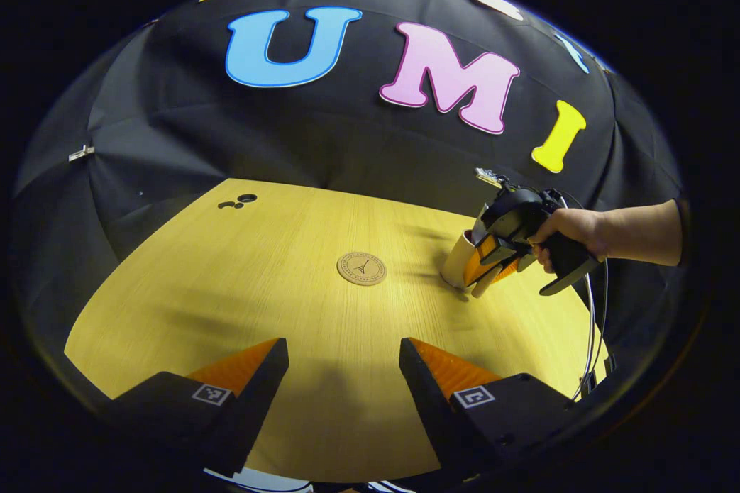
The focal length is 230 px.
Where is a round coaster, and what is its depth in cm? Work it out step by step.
Position in the image: (362, 268)
Endpoints: (337, 266), (386, 271)
Apparent span = sqrt((386 - 337)^2 + (271 - 266)^2) = 49 px
Real span ≈ 8.8 cm
Depth = focal length * real span / apparent span = 230 * 8.8 / 49 = 41.3 cm
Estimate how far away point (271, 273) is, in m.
0.351
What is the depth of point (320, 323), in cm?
29.2
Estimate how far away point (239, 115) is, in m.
0.441
